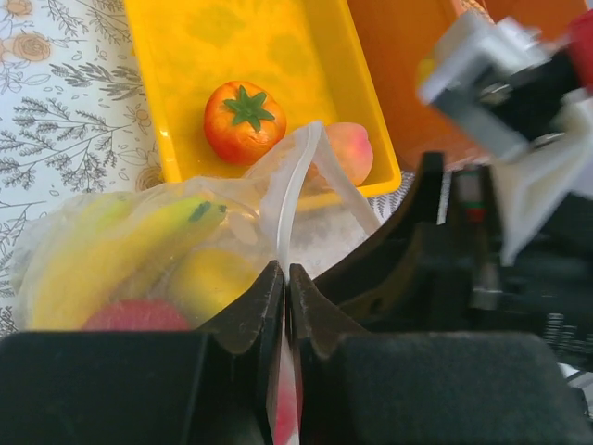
lateral move to align with the yellow fruit located at 213,277: 0.046 metres left
depth at the yellow fruit located at 213,277: 0.227 metres
the peach located at 348,138 offset from gripper (L/R): 0.059 metres right
claw tip to the red fruit located at 128,314 distance: 0.123 metres
the peach located at 348,138 approach depth from the fingertips: 0.214 metres
